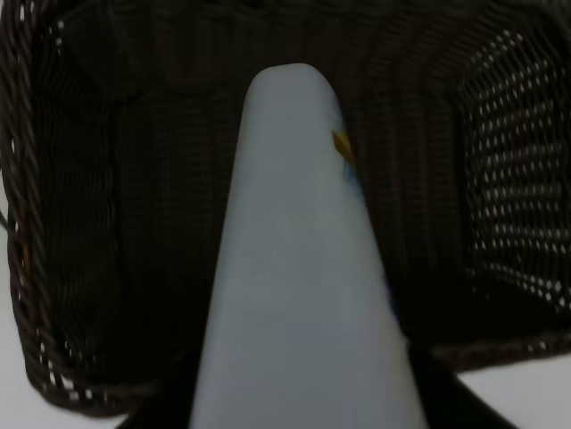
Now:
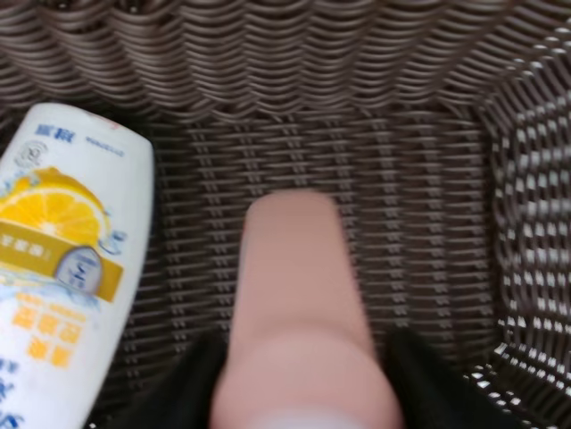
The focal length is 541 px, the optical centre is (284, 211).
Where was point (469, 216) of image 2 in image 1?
[446, 170]
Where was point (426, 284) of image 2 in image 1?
[417, 218]
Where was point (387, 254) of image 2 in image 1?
[390, 195]
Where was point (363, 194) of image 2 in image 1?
[375, 151]
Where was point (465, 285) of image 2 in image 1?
[443, 219]
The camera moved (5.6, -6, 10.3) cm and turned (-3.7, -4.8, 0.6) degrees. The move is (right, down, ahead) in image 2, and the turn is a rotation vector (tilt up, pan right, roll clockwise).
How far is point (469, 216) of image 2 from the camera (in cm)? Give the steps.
Match in image 1: (446, 170)
Lens distortion: small
Without the rotation = (446, 170) rotated by (3.7, 4.8, -0.6) degrees = (498, 131)
Disparity in y = 131 - 216 = -85 px
Pixels from centre = 131 - 211 = -80 px
Depth = (focal length · move down - pixels from centre · move ahead) / disparity = (541 · (-6) - (-80) · 10.3) / (-85) = (-3246 - (-824)) / (-85) = -2422 / (-85) = 28.5 cm
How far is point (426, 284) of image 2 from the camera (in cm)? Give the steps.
Match in image 1: (417, 218)
Lens distortion: small
Without the rotation = (417, 218) rotated by (3.7, 4.8, -0.6) degrees = (466, 181)
Disparity in y = 181 - 284 = -103 px
Pixels from centre = 181 - 211 = -30 px
Depth = (focal length · move down - pixels from centre · move ahead) / disparity = (541 · (-6) - (-30) · 10.3) / (-103) = (-3246 - (-309)) / (-103) = -2937 / (-103) = 28.5 cm
